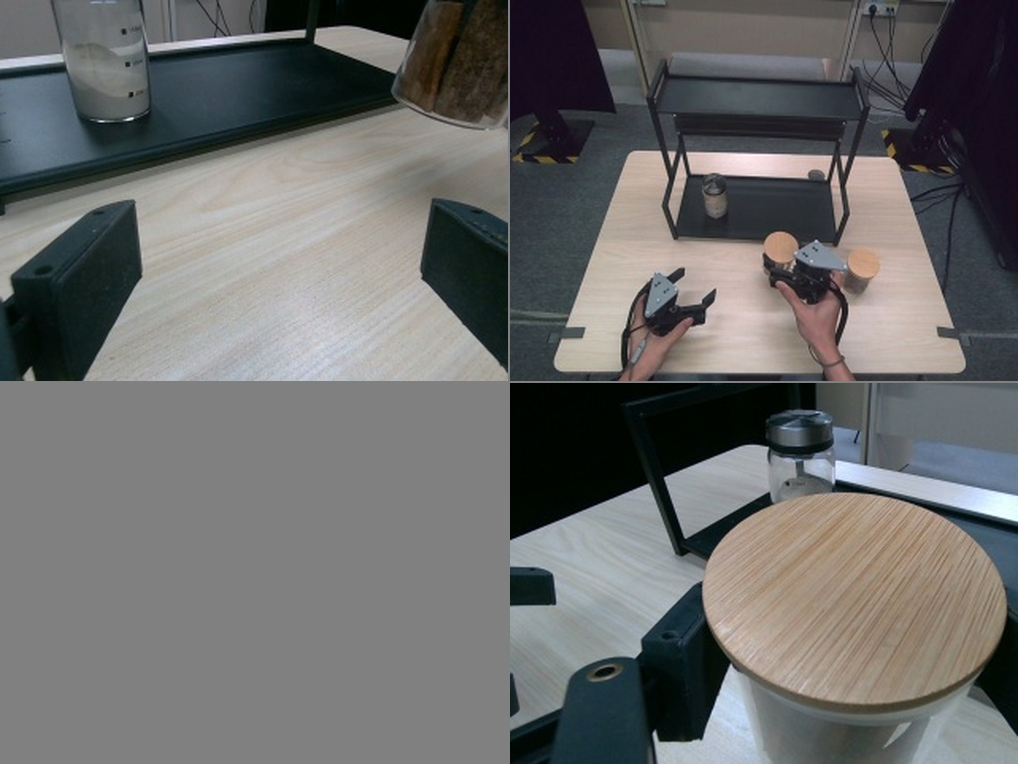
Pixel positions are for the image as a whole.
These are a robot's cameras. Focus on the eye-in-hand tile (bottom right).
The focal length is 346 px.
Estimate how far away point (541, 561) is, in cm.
33.7
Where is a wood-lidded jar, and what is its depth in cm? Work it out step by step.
Position in the image: (855, 596)
Edges: (710, 628), (1003, 628)
Size in the image = 1003 - 710 = 293 px
Physical size: about 5.1 cm
Distance = focal length * physical size / size in the image = 346 * 5.1 / 293 = 6.0 cm
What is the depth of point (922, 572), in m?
0.068
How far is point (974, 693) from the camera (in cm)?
20.9
